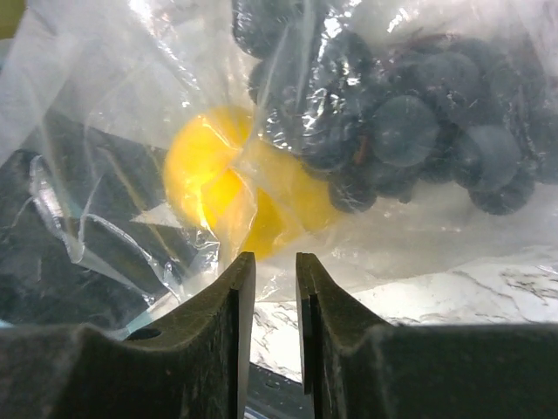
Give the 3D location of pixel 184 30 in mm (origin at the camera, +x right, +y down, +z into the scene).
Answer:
(-51, -97, 207)

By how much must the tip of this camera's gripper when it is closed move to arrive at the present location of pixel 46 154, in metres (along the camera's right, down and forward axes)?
(-0.115, -0.046, 0.042)

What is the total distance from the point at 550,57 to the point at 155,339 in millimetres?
138

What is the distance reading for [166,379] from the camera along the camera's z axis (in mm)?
50

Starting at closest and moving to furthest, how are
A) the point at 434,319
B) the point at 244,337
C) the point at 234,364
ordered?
the point at 234,364 < the point at 244,337 < the point at 434,319

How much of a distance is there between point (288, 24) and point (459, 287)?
13.2 centimetres

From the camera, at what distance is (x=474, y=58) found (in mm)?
122

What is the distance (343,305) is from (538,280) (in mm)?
102

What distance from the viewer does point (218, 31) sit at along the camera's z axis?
7.60 inches

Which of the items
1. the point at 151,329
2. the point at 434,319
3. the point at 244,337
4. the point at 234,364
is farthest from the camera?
the point at 434,319

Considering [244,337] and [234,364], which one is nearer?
[234,364]

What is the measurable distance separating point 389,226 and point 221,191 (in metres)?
0.074

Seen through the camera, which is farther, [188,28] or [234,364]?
[188,28]

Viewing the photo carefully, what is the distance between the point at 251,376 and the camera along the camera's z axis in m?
0.321

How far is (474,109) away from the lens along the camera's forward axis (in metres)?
0.124

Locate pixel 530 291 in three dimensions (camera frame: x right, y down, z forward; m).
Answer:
(0.101, 0.033, 0.147)

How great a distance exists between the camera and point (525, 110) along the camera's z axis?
0.120m

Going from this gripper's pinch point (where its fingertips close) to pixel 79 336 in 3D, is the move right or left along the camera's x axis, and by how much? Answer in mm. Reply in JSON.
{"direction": "left", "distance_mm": 18}

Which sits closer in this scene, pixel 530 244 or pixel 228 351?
pixel 228 351

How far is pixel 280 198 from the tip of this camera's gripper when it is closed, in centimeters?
2.4

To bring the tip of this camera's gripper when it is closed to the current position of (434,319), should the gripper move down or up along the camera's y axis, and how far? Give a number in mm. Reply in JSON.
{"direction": "down", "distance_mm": 34}

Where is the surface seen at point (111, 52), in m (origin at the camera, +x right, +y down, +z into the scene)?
(-0.100, -0.094, 0.229)

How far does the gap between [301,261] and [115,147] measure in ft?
0.430

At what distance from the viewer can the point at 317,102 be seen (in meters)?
0.133

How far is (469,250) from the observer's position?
155mm

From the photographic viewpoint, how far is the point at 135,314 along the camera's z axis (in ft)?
0.525
